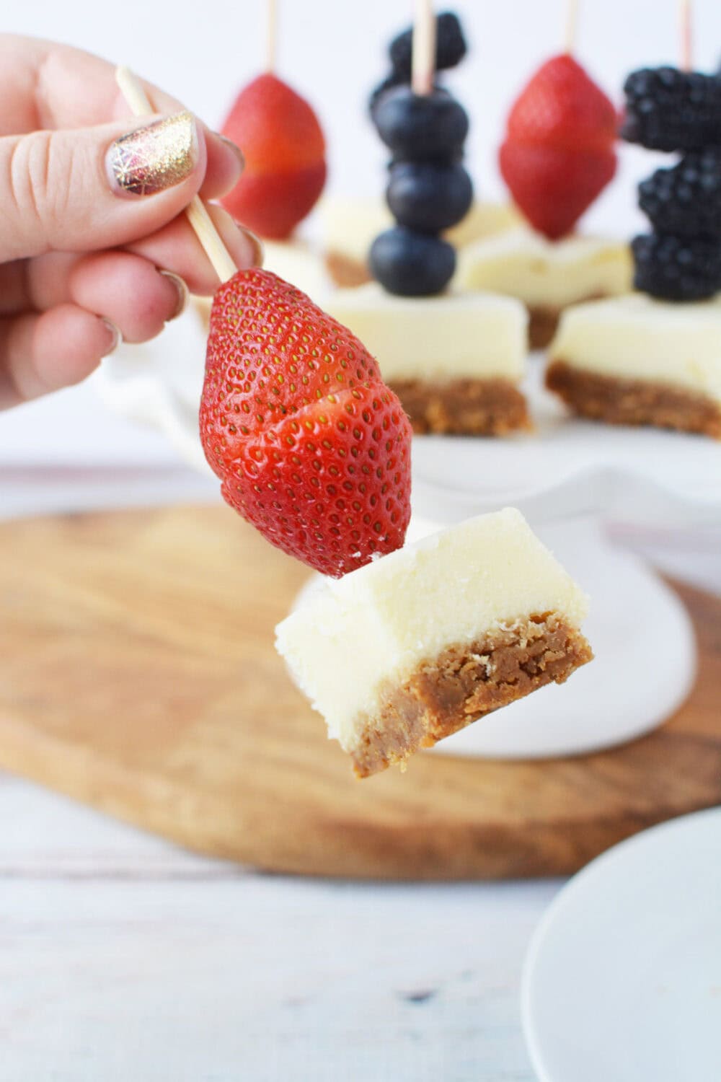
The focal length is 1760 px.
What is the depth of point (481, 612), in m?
0.228
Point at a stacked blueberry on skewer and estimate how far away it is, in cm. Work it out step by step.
Position in the image: (422, 169)
Edge pixels: (415, 294), (441, 15)
Span in pixels = sqrt((441 - 415)^2 + (294 - 15)^2) = 280 px
Actual span ≈ 6.1 cm
Distance = focal length * actual span / span in pixels = 1760 * 6.1 / 280 = 38.3 cm
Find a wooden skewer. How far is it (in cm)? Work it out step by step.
Position in the image: (198, 203)
Edge pixels: (120, 67), (231, 277)
Span in pixels = sqrt((231 - 120)^2 + (277 - 67)^2) = 238 px
Actual span ≈ 3.4 cm
Distance = focal length * actual span / span in pixels = 1760 * 3.4 / 238 = 25.1 cm
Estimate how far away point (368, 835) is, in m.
0.356
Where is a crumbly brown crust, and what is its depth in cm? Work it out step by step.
Position in the image: (466, 688)
Edge pixels: (352, 753), (576, 630)
Span in pixels = sqrt((576 - 352)^2 + (753 - 630)^2) = 256 px
Actual span ≈ 3.3 cm
Distance = focal length * actual span / span in pixels = 1760 * 3.3 / 256 = 22.7 cm
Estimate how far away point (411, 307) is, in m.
0.381
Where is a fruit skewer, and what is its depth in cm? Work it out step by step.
Position in the image: (298, 415)
Edge pixels: (125, 68), (368, 562)
Span in pixels = sqrt((368 - 125)^2 + (562 - 68)^2) = 551 px
Actual span ≈ 7.2 cm
Distance = focal length * actual span / span in pixels = 1760 * 7.2 / 551 = 23.0 cm
